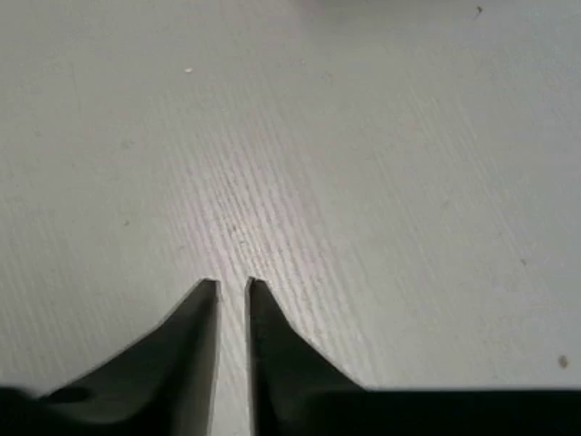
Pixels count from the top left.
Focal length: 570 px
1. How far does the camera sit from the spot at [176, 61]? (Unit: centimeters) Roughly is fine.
30 centimeters.
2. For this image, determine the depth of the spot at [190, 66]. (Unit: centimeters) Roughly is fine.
30 centimeters.
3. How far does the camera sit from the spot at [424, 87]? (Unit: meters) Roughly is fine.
0.33 meters.
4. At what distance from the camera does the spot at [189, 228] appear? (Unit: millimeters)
283 millimeters.
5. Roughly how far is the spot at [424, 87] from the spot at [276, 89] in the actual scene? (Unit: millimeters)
86 millimeters.
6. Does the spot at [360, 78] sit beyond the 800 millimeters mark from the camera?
Nope.
